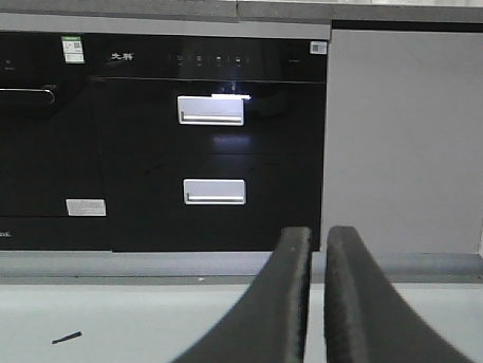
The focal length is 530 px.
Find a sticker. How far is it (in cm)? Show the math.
Pixel: (78, 206)
Endpoints: (67, 207), (105, 207)
Size in the image = 105 - 67 = 38 px
Physical size ≈ 10.0 cm
Distance = focal length · physical size / size in the image = 530 · 10.0 / 38 = 139.5 cm
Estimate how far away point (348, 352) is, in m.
0.073
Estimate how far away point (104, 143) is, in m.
1.366
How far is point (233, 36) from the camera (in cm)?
126.8
